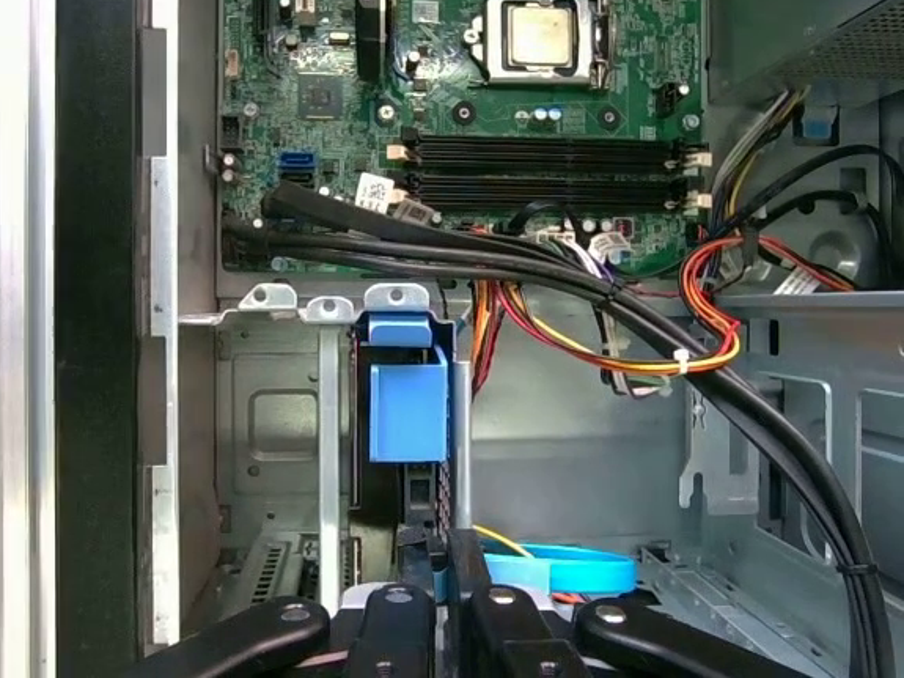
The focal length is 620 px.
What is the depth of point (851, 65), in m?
0.279
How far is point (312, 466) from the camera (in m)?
0.318
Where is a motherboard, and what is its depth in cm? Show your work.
Position in the image: (434, 73)
Edge pixels: (222, 97), (700, 97)
Apparent span = 700 − 222 = 478 px
Actual span ≈ 24.4 cm
Depth = focal length × actual span ÷ apparent span = 620 × 24.4 ÷ 478 = 31.6 cm
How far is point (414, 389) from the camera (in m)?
0.167
